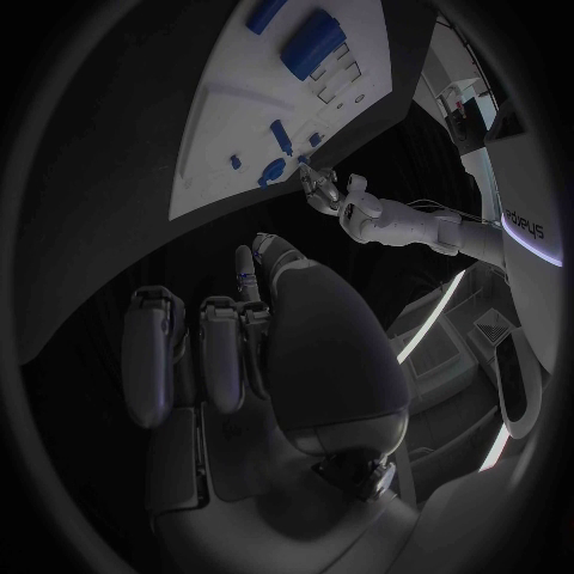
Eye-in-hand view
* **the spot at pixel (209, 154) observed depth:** 16.6 cm.
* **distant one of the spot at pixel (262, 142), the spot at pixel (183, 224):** The spot at pixel (183, 224).
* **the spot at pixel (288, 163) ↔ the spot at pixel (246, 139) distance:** 24.1 cm.
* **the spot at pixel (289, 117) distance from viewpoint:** 18.5 cm.
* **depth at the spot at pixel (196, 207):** 28.3 cm.
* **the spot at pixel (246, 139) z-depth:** 18.3 cm.
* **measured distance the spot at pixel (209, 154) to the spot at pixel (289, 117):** 12.2 cm.
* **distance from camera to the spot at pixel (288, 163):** 38.9 cm.
